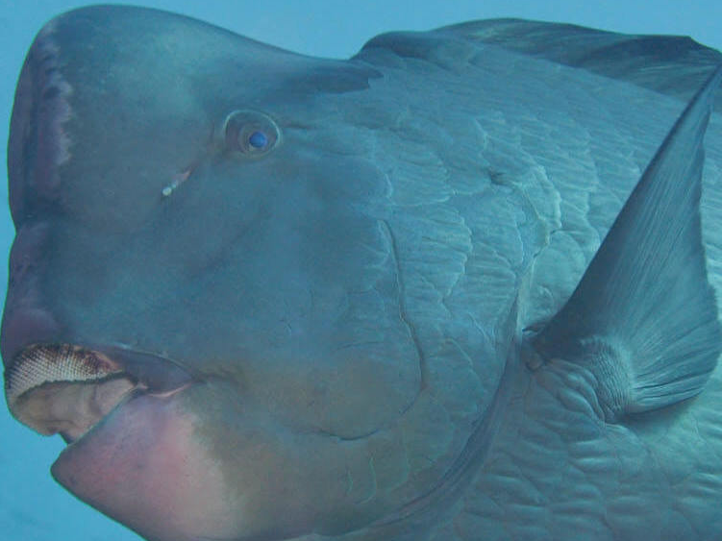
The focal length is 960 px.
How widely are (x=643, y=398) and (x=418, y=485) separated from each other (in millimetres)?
386

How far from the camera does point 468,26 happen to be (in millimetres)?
2539

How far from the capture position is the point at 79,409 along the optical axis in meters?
1.63

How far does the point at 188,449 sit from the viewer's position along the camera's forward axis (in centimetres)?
146

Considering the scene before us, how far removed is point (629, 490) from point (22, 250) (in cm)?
103

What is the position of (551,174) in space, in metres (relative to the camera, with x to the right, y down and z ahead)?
(0.35, -0.18, 1.76)

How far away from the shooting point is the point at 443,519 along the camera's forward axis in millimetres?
1518

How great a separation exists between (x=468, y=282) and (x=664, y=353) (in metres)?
0.33

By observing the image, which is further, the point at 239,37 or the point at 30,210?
the point at 239,37

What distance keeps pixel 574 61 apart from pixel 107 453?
146cm

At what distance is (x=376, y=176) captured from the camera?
162 cm

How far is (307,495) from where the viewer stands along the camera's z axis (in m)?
1.47

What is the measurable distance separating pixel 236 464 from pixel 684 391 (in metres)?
0.70

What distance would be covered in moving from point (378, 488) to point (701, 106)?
2.46 feet

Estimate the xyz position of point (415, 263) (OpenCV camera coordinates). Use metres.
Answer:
(0.09, -0.01, 1.53)

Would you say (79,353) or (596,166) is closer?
(79,353)

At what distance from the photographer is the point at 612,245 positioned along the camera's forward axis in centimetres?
131

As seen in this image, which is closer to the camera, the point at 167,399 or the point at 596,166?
the point at 167,399

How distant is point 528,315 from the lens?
157cm

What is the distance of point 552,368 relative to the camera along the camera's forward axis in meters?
1.50

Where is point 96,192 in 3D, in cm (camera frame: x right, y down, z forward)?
(-40, -12, 156)
